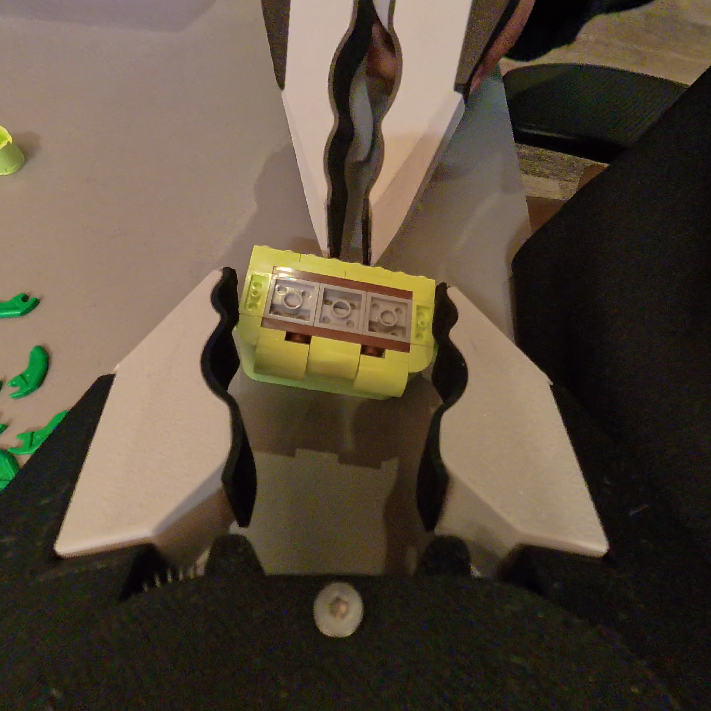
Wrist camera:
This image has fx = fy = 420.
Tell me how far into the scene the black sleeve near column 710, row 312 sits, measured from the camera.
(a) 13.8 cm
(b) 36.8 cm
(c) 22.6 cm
(a)
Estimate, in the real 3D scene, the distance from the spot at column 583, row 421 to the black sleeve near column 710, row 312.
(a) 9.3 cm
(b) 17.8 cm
(a)
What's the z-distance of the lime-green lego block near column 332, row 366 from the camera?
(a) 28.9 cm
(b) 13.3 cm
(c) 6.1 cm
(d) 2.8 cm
(b)
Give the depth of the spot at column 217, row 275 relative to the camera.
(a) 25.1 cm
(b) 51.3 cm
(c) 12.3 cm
(c)
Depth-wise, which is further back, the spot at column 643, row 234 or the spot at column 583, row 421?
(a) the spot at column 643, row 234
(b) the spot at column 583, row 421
(a)
